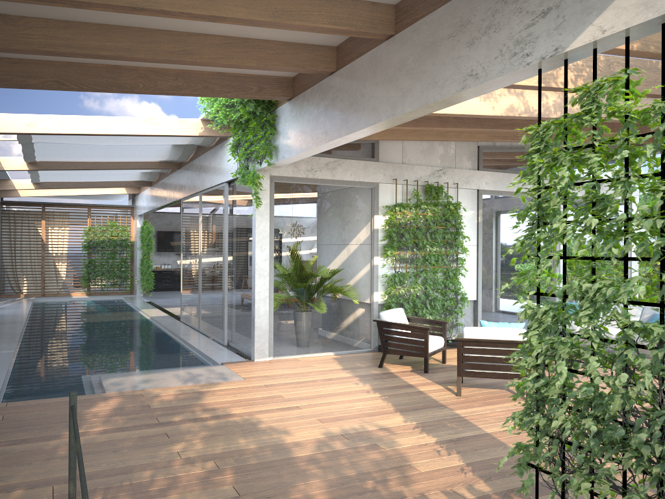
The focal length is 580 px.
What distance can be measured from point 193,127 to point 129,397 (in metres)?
4.57

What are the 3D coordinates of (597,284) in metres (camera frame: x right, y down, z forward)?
(1.41, 0.19, 3.07)

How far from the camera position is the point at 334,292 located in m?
8.77

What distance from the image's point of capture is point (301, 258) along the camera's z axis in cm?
853

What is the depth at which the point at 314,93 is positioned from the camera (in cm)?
634

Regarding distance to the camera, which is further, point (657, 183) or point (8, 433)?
point (8, 433)

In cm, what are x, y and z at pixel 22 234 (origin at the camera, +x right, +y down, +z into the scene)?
(-1035, -51, 1921)

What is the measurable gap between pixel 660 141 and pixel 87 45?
4.39 metres

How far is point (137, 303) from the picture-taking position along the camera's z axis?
16922 millimetres

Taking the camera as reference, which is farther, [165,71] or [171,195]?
[171,195]

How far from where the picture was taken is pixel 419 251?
925cm

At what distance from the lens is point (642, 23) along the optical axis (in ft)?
9.26

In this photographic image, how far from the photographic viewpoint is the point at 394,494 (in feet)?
12.3

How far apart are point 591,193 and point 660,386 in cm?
104

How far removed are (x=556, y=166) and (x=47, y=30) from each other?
13.6ft

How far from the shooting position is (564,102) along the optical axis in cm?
337

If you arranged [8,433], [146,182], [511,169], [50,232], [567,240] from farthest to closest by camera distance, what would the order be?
[50,232] > [146,182] > [511,169] > [8,433] > [567,240]

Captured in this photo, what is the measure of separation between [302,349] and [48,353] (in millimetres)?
4133

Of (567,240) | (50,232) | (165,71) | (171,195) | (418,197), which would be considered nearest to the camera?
(567,240)

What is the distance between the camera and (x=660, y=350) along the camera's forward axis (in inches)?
110

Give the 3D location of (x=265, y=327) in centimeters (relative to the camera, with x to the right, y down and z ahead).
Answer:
(-96, 111, 823)

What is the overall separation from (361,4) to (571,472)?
149 inches

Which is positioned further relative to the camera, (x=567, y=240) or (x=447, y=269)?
(x=447, y=269)
